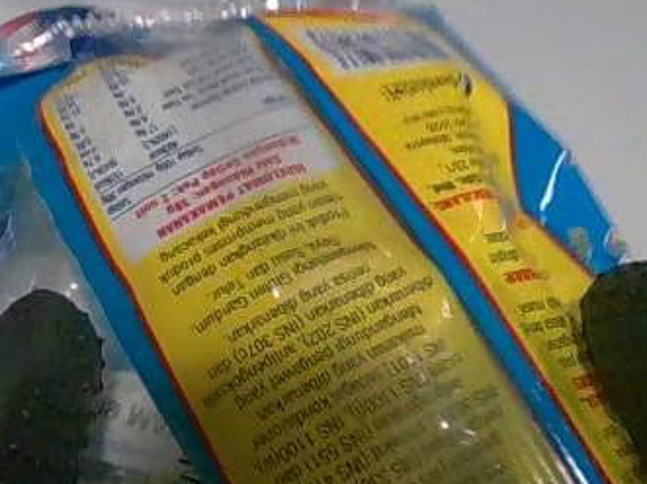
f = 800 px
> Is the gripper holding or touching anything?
The fingers are on either side of a plastic food package, but it isn't clear whether they are gripping it.
> How far do you reckon the spot at pixel (466, 104) is from the yellow-and-blue crinkly snack wrapper near (323, 278), in cm?
4.6 centimeters
> Check whether the spot at pixel (235, 235) lies at a greater depth than the spot at pixel (362, 57).
nope
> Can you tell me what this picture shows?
A close-up of a shiny blue and yellow plastic food package with printed ingredient and nutrition text, lying on a pale surface between two dark, bumpy gripper fingertips.
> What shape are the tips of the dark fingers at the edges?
Rounded, with bumpy edges
